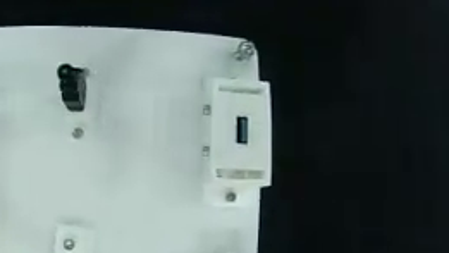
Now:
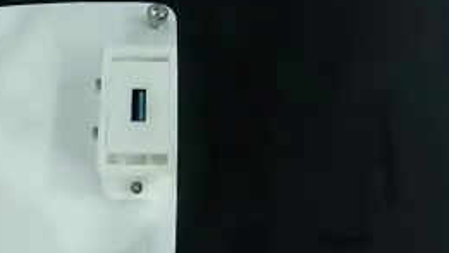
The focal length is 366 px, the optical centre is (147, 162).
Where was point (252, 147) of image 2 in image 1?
[315, 164]
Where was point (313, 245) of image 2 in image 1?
[359, 244]
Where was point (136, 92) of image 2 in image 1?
[240, 119]
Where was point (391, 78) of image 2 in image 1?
[418, 108]
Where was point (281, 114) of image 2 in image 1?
[336, 138]
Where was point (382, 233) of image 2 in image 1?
[409, 235]
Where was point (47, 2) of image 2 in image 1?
[141, 28]
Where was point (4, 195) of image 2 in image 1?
[112, 202]
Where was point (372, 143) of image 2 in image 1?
[402, 162]
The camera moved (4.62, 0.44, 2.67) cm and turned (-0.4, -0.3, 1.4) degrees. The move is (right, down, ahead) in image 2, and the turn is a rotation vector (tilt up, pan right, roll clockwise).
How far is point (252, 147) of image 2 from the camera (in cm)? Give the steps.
In image 1: (315, 164)
Lens distortion: too large to triangulate
Estimated depth ~ 15.8 cm
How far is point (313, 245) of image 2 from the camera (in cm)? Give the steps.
In image 1: (359, 244)
Lens distortion: too large to triangulate
Estimated depth ~ 15.2 cm
